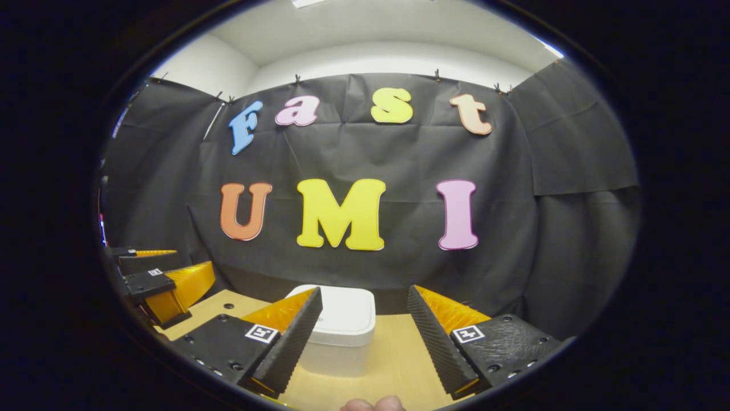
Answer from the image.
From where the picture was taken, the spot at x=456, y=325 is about 7 cm away.
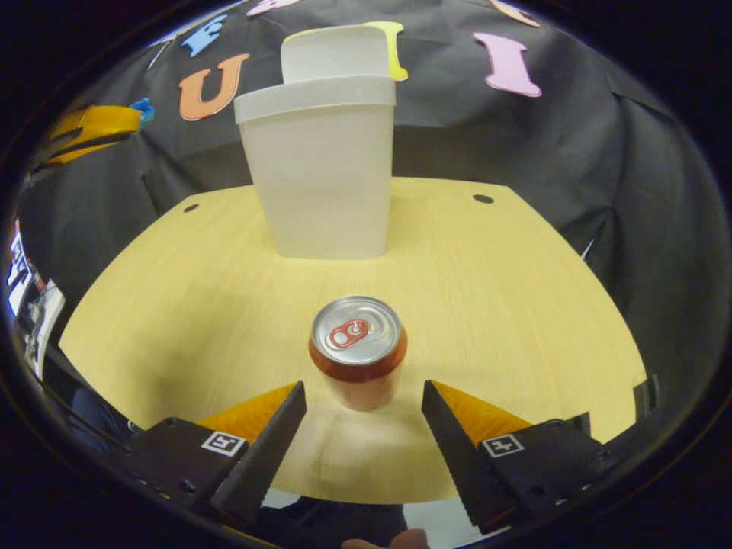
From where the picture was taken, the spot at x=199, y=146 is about 57 cm away.
